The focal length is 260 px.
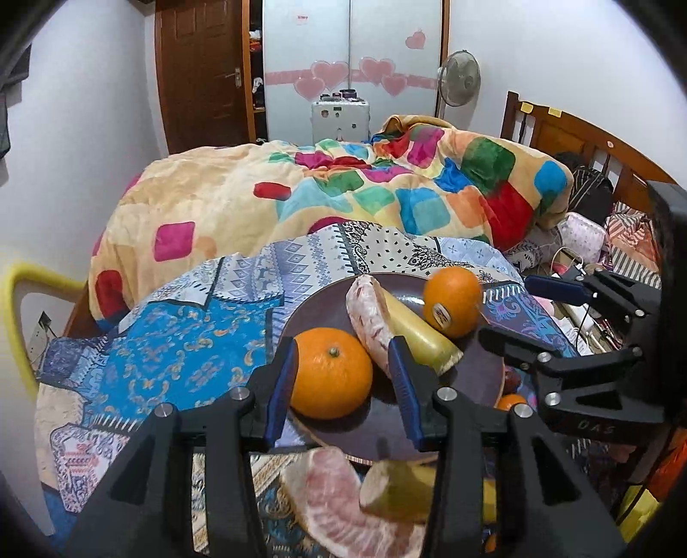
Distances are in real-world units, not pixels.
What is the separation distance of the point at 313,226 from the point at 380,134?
0.84m

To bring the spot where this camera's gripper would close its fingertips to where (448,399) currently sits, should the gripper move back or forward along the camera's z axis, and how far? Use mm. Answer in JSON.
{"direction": "back", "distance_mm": 62}

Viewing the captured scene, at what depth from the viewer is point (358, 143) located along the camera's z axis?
0.98m

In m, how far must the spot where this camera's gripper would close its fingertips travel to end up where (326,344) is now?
0.04

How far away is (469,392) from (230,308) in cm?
32.5

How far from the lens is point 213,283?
37.7cm

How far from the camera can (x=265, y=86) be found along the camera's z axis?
4.733 feet

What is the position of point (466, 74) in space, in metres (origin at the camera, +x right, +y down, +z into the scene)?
(0.781, -1.295, 1.181)

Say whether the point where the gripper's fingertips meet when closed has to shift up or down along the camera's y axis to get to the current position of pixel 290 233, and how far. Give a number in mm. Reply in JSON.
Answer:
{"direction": "up", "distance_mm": 104}

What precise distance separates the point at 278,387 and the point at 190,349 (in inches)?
7.72

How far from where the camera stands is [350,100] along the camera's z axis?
4.609 ft

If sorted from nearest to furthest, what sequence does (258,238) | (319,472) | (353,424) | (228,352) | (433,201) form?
1. (319,472)
2. (353,424)
3. (228,352)
4. (258,238)
5. (433,201)

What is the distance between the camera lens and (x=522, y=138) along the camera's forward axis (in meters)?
1.13

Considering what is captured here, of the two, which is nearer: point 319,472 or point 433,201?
point 319,472

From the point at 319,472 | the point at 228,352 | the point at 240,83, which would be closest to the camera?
the point at 319,472

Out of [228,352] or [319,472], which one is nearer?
[319,472]

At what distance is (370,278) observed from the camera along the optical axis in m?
0.20

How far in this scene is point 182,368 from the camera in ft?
0.68

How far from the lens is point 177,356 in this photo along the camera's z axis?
0.21 metres

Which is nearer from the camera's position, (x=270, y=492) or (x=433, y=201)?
(x=270, y=492)

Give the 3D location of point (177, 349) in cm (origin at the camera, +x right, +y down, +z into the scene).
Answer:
(-16.8, 7.3, 22.0)

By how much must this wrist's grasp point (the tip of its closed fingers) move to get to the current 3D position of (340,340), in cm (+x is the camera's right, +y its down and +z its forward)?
(-0.3, 0.8, 4.3)

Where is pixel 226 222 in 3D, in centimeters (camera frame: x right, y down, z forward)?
(-21.8, -10.0, 44.4)

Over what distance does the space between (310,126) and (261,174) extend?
1.39 meters

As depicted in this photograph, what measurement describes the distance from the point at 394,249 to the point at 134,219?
1.849 feet

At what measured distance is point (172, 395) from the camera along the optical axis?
18.5 centimetres

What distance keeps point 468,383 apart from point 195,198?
59.8 centimetres
